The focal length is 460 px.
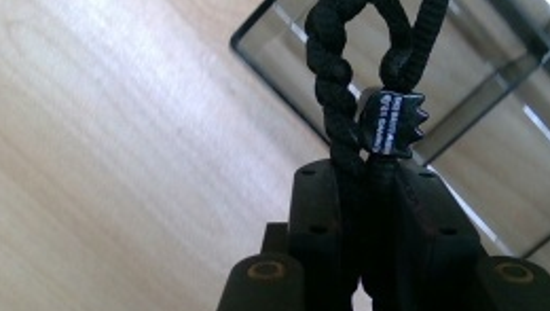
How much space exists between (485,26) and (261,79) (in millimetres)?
76

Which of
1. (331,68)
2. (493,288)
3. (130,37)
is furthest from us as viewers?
(130,37)

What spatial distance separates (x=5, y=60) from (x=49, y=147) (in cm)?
3.3

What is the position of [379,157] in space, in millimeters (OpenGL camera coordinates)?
(21, 0, -92)

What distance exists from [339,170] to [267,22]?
0.080 metres

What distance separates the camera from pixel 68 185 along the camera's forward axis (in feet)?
0.599

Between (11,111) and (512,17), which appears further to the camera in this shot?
(11,111)

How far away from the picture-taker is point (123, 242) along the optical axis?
18.4 centimetres

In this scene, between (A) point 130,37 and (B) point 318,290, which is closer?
(B) point 318,290

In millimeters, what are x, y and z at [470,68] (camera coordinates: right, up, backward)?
(65, 29, -149)

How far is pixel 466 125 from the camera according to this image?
0.153m

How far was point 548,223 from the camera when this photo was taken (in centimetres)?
15.5

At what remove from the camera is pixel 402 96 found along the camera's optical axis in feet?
0.288

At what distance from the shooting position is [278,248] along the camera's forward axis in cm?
8.3

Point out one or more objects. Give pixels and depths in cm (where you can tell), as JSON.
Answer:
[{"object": "black braided cord bracelet", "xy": [358, 121]}, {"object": "small black tag", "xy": [392, 123], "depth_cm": 8.9}]

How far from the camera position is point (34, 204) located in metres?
0.187

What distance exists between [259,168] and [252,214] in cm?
1.8

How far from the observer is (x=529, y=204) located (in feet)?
0.509
